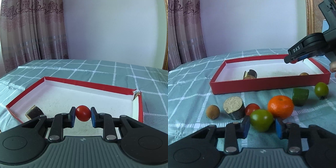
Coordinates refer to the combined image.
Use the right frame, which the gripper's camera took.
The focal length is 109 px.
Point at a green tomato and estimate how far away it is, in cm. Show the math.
Location: (261, 120)
Edges: (252, 111), (269, 127)
Apparent size = sqrt((269 - 252)^2 + (127 - 111)^2) = 23 px
True size: about 3.3 cm
Depth = focal length * true size / apparent size = 109 * 3.3 / 23 = 15.6 cm
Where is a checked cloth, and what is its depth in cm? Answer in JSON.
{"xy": [178, 93], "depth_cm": 26.3}
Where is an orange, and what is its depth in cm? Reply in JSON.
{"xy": [280, 106], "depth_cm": 16.5}
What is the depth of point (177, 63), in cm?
73.4
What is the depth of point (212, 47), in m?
1.17
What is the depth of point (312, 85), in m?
0.26
